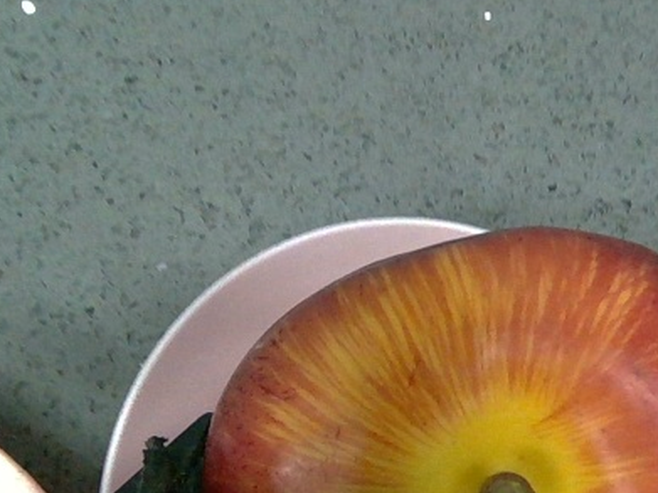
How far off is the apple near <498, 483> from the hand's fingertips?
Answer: That's about 1.2 in.
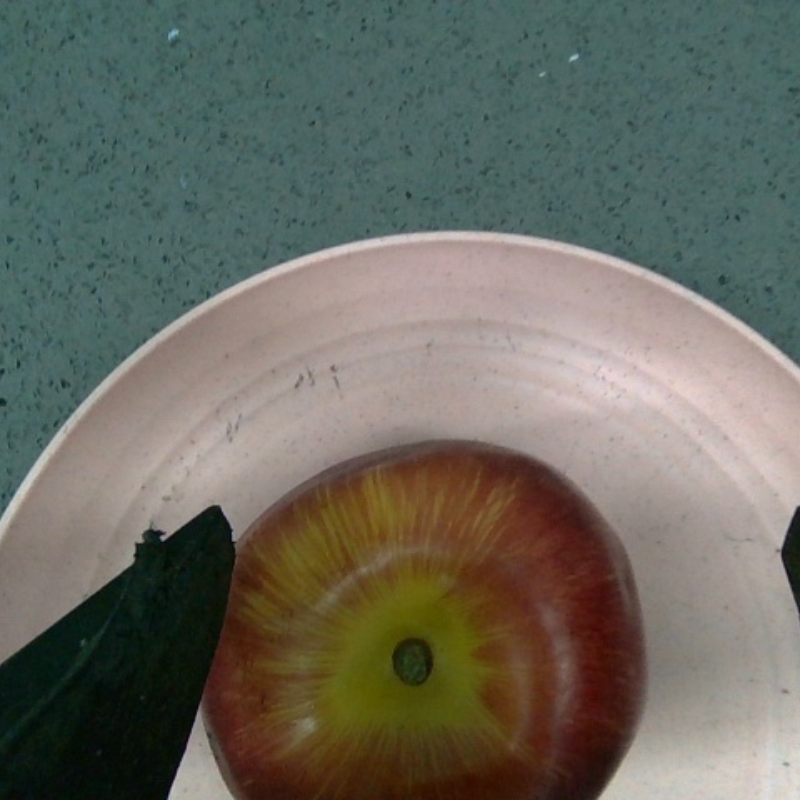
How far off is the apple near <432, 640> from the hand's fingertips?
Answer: That's about 0.8 in.
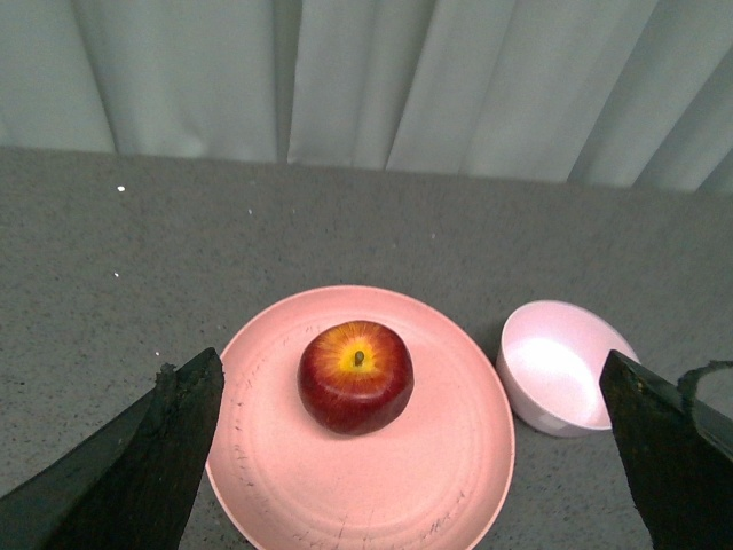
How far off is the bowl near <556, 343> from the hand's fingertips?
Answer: That's about 14.3 in.
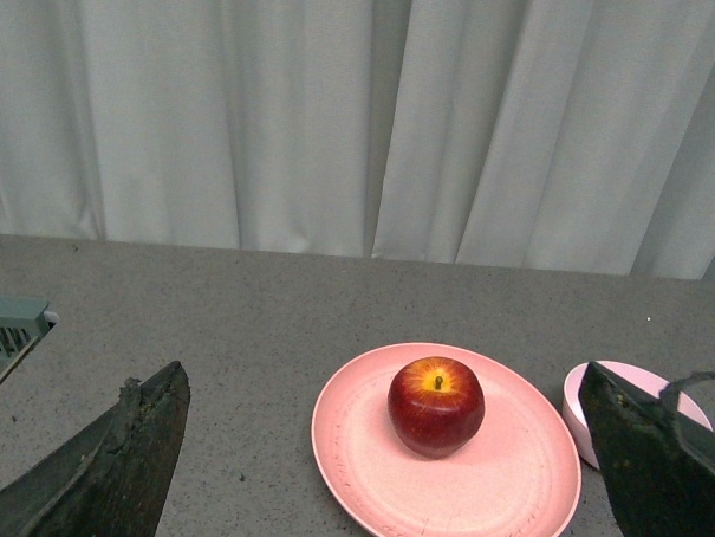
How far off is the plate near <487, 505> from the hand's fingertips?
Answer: That's about 13.0 in.
